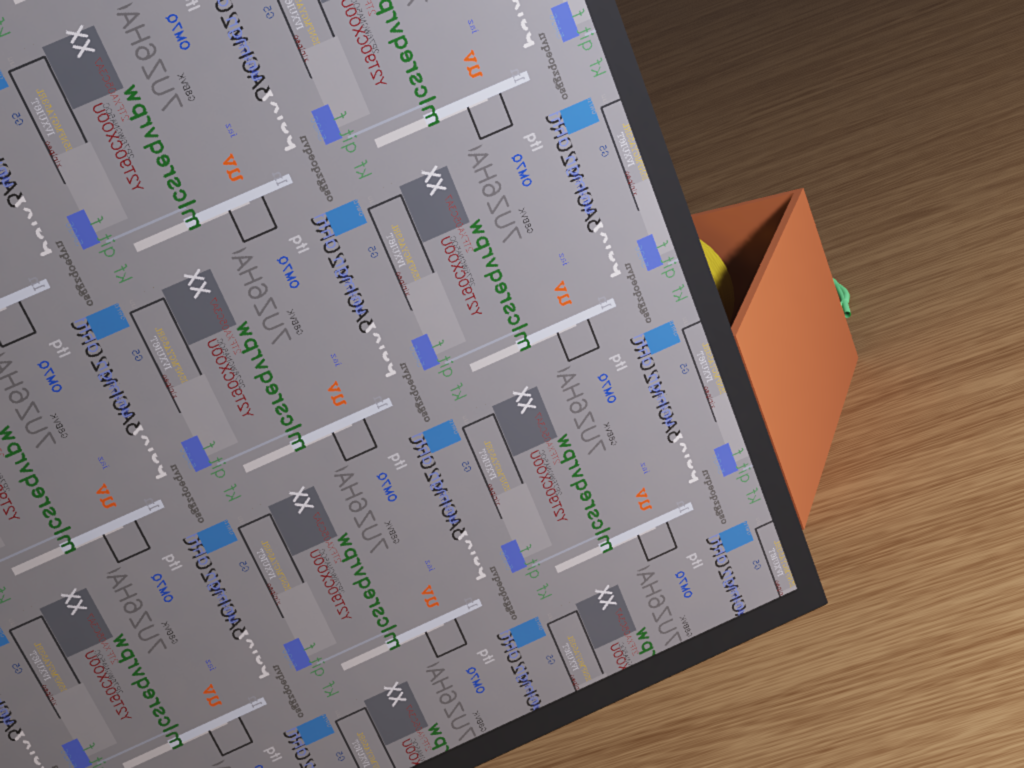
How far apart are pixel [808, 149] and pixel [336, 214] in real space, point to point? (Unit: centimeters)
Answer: roughly 102.4 cm
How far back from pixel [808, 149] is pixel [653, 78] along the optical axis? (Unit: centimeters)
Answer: roughly 44.1 cm
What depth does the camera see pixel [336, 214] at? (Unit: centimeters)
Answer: roughly 50.9 cm
